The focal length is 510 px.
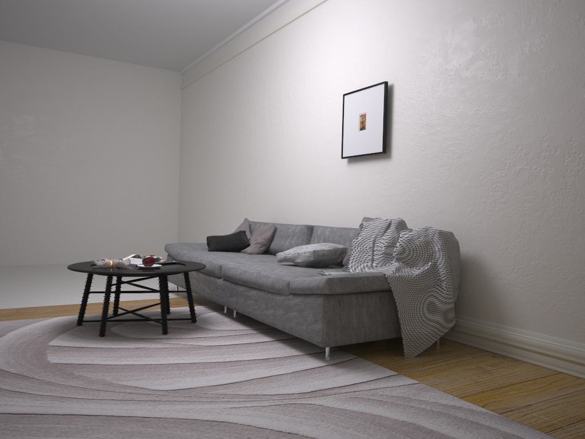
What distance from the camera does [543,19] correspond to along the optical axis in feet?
9.70

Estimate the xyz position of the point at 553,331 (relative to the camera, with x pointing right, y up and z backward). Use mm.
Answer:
(1366, -633, -2867)

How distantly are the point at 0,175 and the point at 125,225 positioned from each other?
1.87m

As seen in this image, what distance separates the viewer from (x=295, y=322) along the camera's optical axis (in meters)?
3.03

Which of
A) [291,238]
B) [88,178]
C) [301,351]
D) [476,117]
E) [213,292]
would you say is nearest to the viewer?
[301,351]

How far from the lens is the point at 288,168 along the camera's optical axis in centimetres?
547

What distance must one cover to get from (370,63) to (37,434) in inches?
141

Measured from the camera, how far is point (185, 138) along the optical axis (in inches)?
331

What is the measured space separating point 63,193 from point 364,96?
5.48 meters

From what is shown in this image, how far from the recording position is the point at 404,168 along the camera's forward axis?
3928 mm

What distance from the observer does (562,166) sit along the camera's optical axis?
2.84m

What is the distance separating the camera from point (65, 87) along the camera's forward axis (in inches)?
302

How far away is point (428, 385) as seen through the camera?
2.53 metres

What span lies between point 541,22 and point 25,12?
5.96 m

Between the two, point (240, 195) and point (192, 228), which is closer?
point (240, 195)

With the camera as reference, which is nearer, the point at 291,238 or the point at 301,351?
the point at 301,351

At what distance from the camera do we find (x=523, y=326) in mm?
3034

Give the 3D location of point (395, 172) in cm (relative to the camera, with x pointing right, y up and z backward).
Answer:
(65, 37, -402)

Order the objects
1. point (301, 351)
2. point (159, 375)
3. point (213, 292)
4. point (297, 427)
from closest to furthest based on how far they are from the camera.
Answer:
point (297, 427), point (159, 375), point (301, 351), point (213, 292)

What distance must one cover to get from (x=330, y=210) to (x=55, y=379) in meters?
2.86

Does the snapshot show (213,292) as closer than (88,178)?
Yes

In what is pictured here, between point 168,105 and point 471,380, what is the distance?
7270 millimetres

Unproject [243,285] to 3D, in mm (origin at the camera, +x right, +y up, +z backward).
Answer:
(-508, -477, -3693)
